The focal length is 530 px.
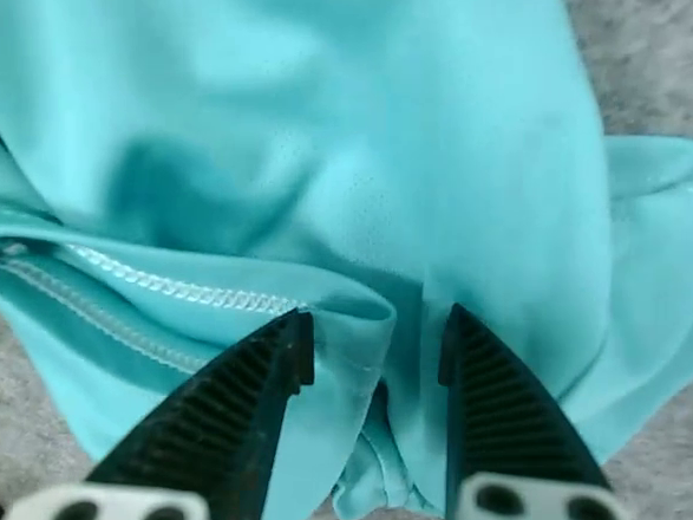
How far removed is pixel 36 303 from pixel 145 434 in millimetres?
60

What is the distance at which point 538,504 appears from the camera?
74 mm

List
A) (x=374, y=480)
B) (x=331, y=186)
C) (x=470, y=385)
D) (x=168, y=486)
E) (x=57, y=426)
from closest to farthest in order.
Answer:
1. (x=168, y=486)
2. (x=470, y=385)
3. (x=331, y=186)
4. (x=374, y=480)
5. (x=57, y=426)

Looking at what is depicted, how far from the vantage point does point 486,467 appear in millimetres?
83

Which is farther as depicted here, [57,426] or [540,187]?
[57,426]

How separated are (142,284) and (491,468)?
0.087m

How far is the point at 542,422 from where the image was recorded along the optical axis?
9.1 centimetres

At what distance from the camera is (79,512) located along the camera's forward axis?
74mm

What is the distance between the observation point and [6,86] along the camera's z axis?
0.110m

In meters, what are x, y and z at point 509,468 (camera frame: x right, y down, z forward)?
(0.025, 0.032, 0.083)

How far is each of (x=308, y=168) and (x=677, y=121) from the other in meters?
0.078

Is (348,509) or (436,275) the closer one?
(436,275)

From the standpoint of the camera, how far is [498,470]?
83 mm

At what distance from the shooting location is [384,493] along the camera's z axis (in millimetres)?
159

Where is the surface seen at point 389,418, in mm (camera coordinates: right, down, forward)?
(12, 44, 148)

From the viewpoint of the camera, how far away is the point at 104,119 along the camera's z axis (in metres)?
0.112

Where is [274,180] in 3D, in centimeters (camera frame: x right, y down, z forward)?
(-1.7, -1.8, 12.3)

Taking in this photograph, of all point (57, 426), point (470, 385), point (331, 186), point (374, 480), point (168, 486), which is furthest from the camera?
point (57, 426)

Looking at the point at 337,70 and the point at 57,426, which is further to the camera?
the point at 57,426

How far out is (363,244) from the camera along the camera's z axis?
0.127 metres

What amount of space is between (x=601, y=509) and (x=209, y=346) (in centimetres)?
9.3

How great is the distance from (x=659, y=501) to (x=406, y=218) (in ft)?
0.451

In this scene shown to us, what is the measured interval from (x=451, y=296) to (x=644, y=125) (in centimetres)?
5.4
